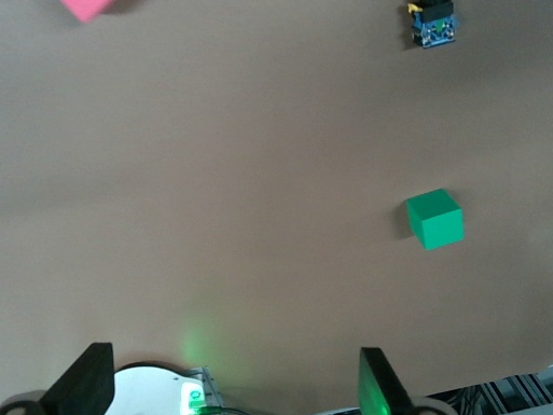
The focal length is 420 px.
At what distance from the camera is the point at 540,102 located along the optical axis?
49.7 centimetres

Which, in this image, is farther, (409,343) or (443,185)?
(409,343)

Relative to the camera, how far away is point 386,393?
0.389 feet

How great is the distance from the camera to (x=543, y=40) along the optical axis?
45.9 centimetres

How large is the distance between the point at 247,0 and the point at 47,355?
0.574 meters

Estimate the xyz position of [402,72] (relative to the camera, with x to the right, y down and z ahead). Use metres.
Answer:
(0.137, -0.146, 0.458)

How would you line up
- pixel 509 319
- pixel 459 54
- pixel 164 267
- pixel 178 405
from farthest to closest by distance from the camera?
pixel 509 319
pixel 178 405
pixel 164 267
pixel 459 54

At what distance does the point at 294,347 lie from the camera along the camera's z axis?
673 millimetres

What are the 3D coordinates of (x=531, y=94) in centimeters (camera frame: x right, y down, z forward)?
(29.5, -13.1, 49.0)

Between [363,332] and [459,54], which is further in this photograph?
[363,332]

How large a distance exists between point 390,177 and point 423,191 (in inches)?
2.04

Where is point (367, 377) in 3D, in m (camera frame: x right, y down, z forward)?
(0.030, 0.057, 0.139)

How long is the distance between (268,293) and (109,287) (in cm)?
22.3

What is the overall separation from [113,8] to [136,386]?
526 millimetres

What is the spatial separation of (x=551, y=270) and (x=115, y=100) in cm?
66.3

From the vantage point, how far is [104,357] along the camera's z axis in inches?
5.48

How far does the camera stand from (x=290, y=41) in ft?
1.399

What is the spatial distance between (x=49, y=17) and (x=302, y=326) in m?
0.516

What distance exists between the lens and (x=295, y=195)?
524mm

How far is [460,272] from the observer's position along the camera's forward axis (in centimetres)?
62.8

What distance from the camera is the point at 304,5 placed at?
411mm

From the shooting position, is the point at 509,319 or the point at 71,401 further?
the point at 509,319

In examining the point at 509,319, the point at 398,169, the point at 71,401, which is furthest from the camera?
the point at 509,319
